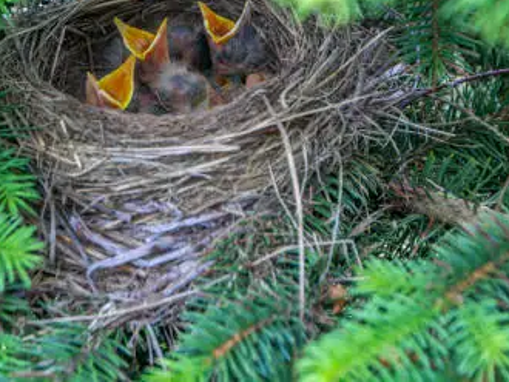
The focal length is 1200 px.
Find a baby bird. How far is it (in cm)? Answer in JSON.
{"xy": [167, 71], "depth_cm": 46.2}
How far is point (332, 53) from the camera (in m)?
0.39
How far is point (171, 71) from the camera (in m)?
0.46
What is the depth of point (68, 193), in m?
0.35
